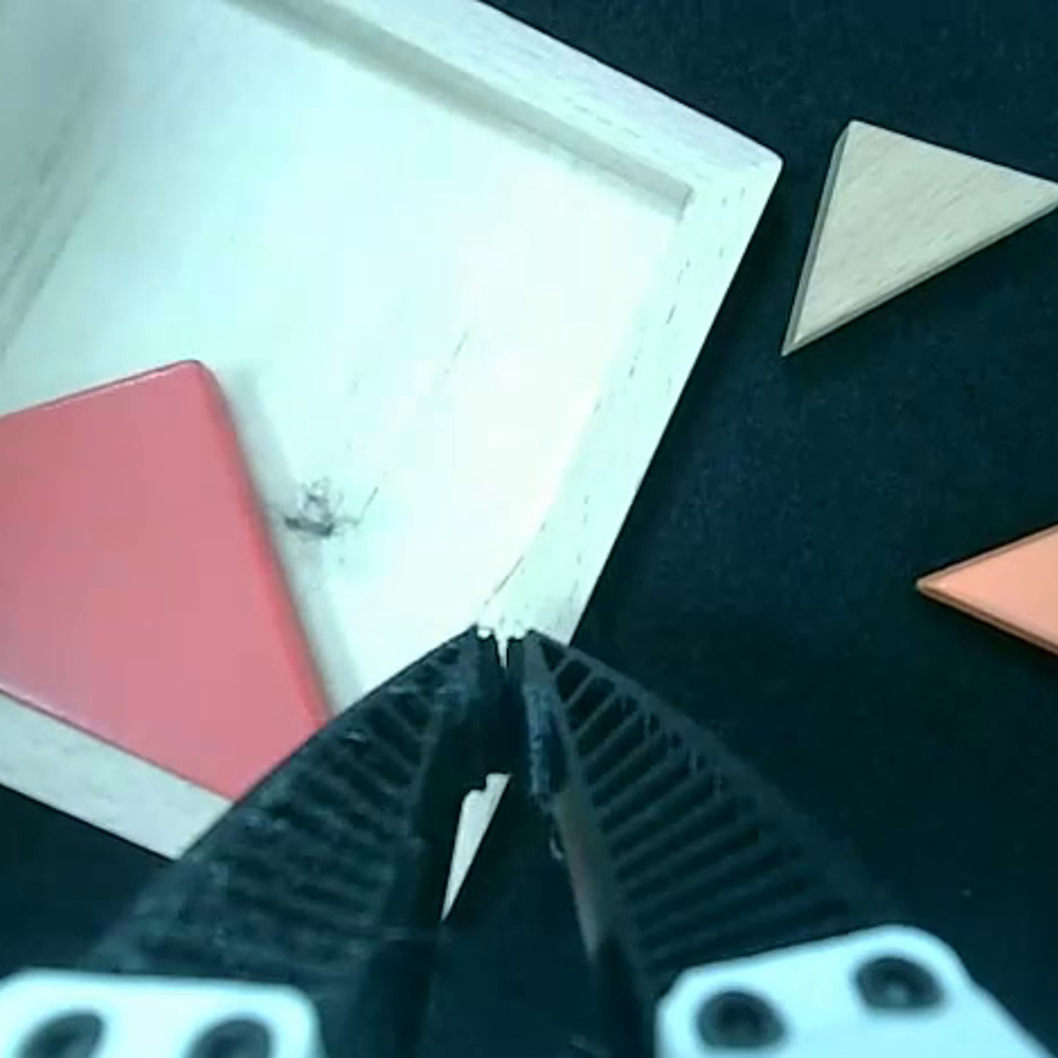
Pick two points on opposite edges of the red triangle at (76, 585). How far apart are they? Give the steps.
Actual span ≈ 5.0 cm
Edge pixels: (23, 412), (128, 752)
Span in the image = √((128 − 23)² + (752 − 412)²) = 356 px
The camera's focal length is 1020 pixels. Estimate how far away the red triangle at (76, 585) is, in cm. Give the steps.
Depth = focal length × actual span / span in the image = 1020 × 5.0 / 356 = 14.3 cm
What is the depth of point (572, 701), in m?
0.121
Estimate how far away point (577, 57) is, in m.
0.153
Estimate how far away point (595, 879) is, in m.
0.092
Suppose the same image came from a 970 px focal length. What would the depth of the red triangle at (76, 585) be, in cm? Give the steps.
Depth = focal length × actual span / span in the image = 970 × 5.0 / 356 = 13.6 cm
